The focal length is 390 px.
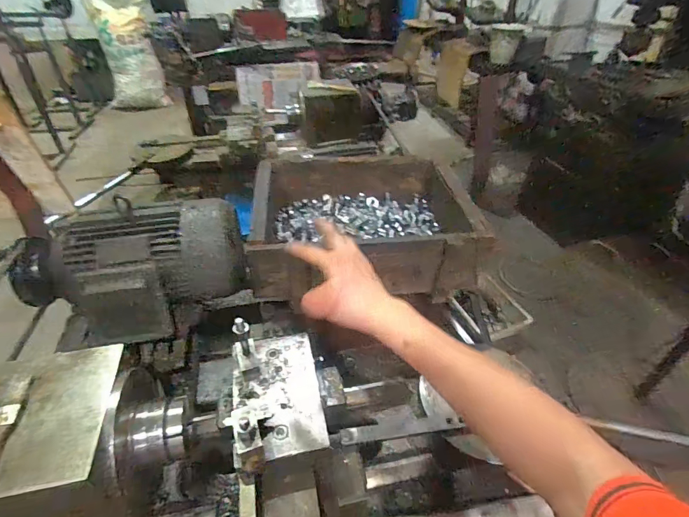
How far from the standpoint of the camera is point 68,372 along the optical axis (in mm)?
433

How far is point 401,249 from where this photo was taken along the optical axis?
674 mm

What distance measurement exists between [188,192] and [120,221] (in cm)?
68.4

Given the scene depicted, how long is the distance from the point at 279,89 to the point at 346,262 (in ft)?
8.558

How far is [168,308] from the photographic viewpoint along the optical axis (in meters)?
0.674

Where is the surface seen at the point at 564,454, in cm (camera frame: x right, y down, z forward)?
(17.5, 15.6, 31.0)

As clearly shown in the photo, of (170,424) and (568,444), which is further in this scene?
(170,424)

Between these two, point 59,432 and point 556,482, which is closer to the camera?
point 556,482

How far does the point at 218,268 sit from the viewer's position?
0.714 m

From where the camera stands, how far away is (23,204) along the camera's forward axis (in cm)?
82.3

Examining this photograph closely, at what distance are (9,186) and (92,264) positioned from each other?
0.342 meters

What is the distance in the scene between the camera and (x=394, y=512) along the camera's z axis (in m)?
0.554

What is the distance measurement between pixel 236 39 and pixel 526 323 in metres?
2.486

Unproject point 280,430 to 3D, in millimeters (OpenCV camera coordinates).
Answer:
(-80, 215, 487)

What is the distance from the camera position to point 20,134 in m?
0.731

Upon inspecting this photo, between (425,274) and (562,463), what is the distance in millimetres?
389

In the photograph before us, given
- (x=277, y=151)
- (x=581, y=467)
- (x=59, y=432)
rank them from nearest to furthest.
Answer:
(x=581, y=467), (x=59, y=432), (x=277, y=151)

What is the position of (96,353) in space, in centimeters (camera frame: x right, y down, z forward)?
(-28.7, 10.9, 45.0)

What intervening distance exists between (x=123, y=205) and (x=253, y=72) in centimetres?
224.1

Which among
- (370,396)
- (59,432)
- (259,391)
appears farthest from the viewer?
(370,396)

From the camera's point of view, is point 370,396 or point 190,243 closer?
point 370,396

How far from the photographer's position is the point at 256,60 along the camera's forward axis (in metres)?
2.596

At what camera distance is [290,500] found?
460 mm
